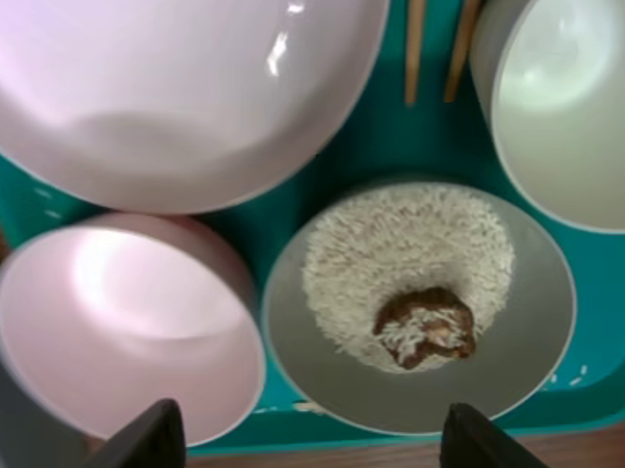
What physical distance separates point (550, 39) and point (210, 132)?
0.14 meters

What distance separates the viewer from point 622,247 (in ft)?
0.76

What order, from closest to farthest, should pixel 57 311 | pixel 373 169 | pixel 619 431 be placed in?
1. pixel 373 169
2. pixel 57 311
3. pixel 619 431

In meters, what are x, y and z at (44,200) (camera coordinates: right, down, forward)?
(-0.128, -0.016, 0.251)

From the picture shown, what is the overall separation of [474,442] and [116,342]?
23.7 centimetres

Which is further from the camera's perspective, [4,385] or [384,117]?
[4,385]

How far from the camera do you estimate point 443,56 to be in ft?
0.67

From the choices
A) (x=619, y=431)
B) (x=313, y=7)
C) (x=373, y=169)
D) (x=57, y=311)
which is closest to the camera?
(x=313, y=7)

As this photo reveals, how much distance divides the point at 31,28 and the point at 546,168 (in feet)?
0.68

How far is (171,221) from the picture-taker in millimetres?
226

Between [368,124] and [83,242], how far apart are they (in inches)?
5.57

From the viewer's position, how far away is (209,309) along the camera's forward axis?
26.7 centimetres

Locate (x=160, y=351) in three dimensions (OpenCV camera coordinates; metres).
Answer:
(-0.080, 0.062, 0.279)

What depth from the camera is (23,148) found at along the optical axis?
0.731 ft

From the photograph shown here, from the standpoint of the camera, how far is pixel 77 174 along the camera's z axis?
22.8 cm

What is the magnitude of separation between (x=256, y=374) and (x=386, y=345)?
0.06 m

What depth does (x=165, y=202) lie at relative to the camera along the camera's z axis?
0.23 m

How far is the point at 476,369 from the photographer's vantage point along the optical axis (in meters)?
0.25

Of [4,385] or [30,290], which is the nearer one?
[30,290]

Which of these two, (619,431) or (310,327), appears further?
(619,431)

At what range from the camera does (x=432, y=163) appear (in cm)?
22.5

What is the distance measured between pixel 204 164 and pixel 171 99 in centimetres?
3.0

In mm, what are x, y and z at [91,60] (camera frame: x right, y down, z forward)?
(-91, -72, 218)
